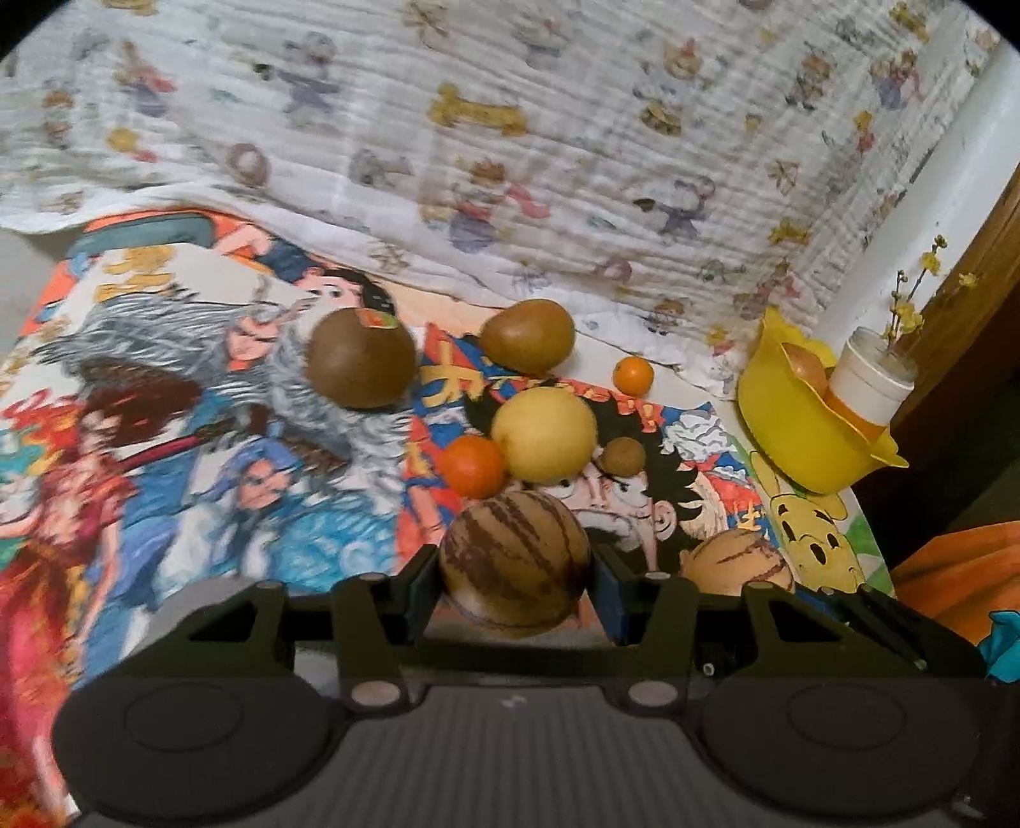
For an observer way out past the striped tan melon-like fruit at (x=515, y=556) and the yellow round fruit at (x=543, y=429), facing the camera, which would be the foreground object, the yellow round fruit at (x=543, y=429) or the striped tan melon-like fruit at (x=515, y=556)?
=> the yellow round fruit
Flicking between left and right images of a stereo camera here, which would appear to jump less: the striped tan melon-like fruit at (x=515, y=556) or the yellow round fruit at (x=543, y=429)?
=> the yellow round fruit
